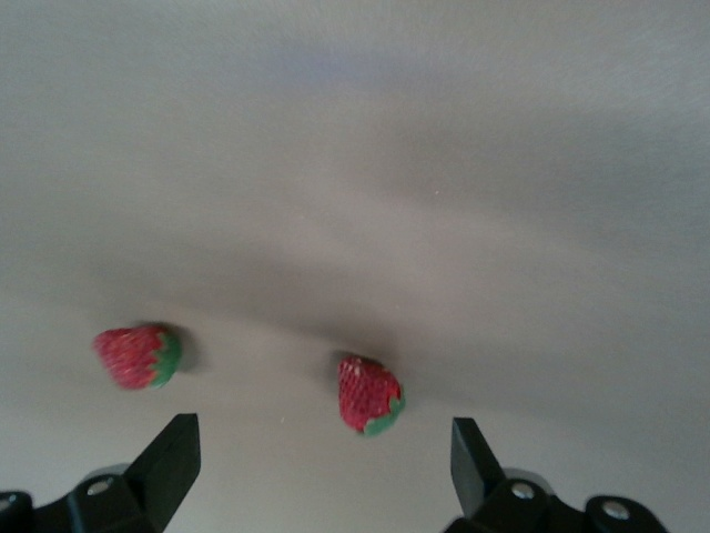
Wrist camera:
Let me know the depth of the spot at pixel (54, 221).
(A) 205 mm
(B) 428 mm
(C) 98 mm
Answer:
A
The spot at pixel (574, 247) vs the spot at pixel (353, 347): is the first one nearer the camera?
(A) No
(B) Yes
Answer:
B
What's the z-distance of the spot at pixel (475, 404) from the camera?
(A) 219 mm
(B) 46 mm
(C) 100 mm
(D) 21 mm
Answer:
A
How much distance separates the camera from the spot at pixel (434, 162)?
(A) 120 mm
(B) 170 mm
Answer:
B
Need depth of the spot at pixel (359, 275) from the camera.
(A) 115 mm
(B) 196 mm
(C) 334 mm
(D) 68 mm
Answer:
B
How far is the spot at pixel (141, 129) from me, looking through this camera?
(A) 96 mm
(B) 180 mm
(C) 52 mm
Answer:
B
